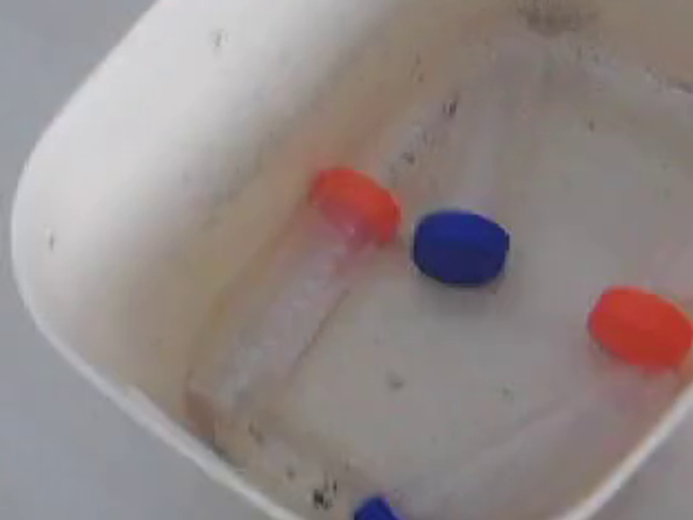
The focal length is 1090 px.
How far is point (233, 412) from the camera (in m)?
0.406
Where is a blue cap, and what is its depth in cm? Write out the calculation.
Position in the image: (459, 246)
Edge pixels: (414, 237), (506, 260)
Size in the image = √((506 − 414)² + (260 − 237)²) = 95 px
Physical size ≈ 3.4 cm
Depth = focal length × physical size / size in the image = 1090 × 3.4 / 95 = 39.0 cm
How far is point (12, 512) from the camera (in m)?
0.413
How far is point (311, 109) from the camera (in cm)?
37.7
